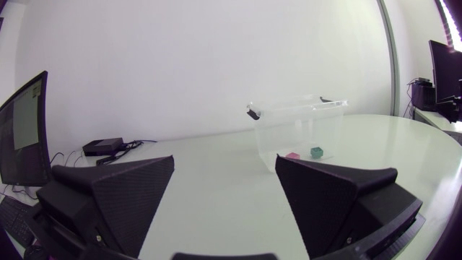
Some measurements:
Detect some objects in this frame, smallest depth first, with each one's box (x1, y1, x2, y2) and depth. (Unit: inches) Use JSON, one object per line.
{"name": "clear plastic bin", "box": [248, 95, 347, 172], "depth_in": 15.2}
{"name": "green cube", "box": [310, 147, 323, 159], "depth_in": 16.9}
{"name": "black cable", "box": [97, 140, 144, 165], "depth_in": 28.8}

